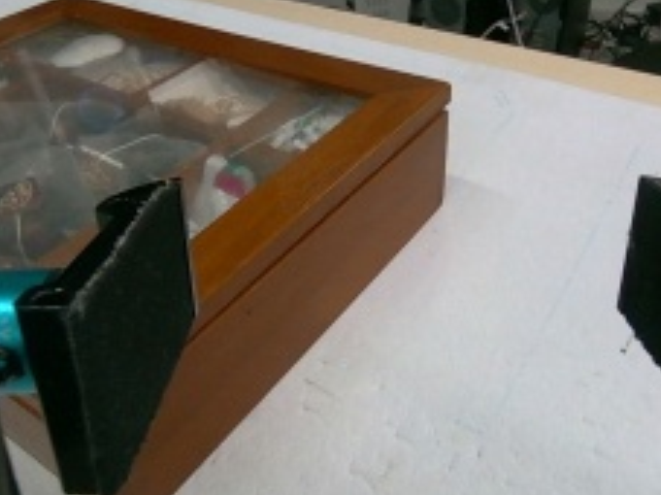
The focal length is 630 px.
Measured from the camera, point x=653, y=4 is 81.2 inches away.
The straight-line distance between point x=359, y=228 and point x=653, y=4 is 89.0 inches.
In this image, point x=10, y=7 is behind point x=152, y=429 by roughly 14.8 inches.
